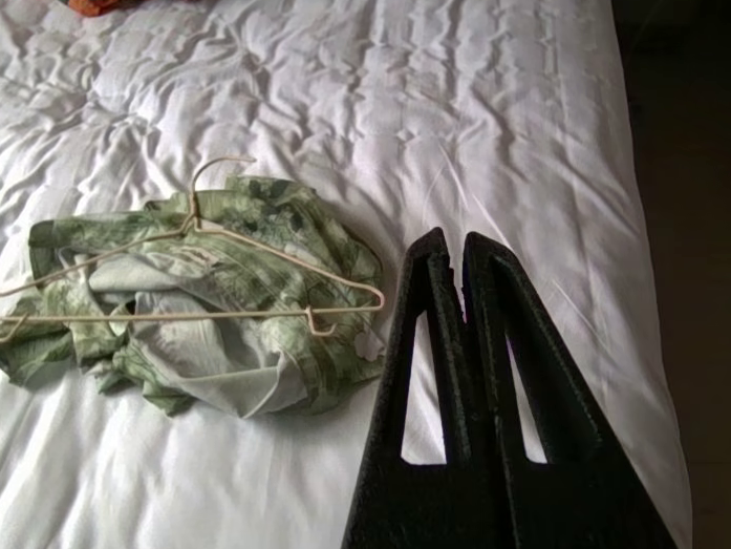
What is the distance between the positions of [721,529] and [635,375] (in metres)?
0.719

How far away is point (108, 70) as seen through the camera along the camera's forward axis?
0.968 metres

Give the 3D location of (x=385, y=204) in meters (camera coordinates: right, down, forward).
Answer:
(0.023, -0.080, 0.764)

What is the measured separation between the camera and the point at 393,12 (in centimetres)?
100.7

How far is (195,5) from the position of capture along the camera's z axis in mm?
1057

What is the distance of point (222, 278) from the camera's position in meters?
0.636

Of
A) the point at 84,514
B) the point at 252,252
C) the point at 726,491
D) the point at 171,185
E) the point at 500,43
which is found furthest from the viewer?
the point at 726,491

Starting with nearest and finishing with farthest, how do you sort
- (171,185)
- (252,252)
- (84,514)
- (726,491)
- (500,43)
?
(84,514), (252,252), (171,185), (500,43), (726,491)

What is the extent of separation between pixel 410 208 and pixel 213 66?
1.281ft

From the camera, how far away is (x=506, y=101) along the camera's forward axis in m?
0.858

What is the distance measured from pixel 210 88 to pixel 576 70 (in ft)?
1.620

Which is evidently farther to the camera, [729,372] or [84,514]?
[729,372]

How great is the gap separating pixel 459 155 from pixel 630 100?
1273 mm

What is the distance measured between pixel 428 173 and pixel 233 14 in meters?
0.462

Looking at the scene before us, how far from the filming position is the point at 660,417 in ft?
1.969

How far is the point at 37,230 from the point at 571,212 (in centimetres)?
56.2

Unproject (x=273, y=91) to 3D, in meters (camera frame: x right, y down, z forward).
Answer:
(-0.122, -0.244, 0.908)

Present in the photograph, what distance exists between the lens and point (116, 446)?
0.605 m

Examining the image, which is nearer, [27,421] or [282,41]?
[27,421]

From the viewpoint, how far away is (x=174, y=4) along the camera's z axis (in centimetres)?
105.9

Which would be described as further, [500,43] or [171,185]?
[500,43]

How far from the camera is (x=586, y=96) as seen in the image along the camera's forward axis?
0.864 m

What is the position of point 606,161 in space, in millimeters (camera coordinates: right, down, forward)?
(289, -137, 793)
